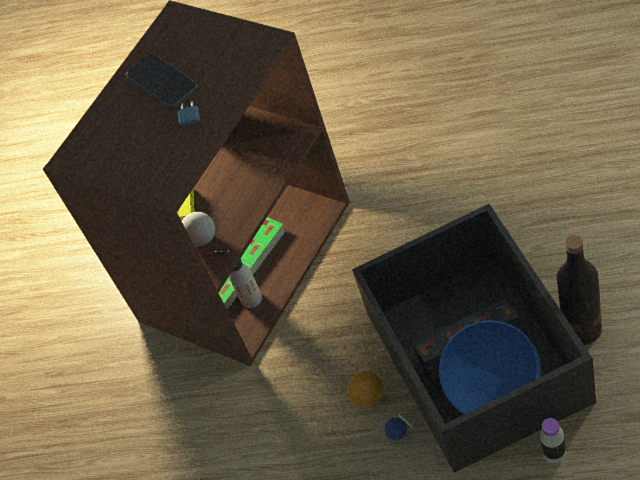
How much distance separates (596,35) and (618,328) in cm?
77.6

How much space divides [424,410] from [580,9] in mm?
1121

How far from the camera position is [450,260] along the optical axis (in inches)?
102.31

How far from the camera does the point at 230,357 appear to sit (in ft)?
8.696

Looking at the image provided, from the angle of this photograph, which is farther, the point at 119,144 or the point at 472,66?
the point at 472,66

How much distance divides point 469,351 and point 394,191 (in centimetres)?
48.9

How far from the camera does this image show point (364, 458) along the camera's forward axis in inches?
96.92

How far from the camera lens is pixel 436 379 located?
2.477m

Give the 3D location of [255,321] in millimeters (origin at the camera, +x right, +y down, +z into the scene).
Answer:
(-134, 169, 2679)

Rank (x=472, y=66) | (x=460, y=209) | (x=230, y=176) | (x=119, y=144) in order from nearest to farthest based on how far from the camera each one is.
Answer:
(x=119, y=144)
(x=230, y=176)
(x=460, y=209)
(x=472, y=66)

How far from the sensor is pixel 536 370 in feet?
7.892

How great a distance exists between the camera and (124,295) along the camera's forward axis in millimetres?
2664

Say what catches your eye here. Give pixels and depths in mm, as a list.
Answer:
- charger [188,115]: 2309 mm

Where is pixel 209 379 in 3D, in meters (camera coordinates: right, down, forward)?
(-0.226, 0.285, 2.637)

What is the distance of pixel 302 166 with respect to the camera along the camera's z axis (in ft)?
9.075

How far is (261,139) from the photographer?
2.610 metres

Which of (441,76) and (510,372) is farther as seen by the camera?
(441,76)

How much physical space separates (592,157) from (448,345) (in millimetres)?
598
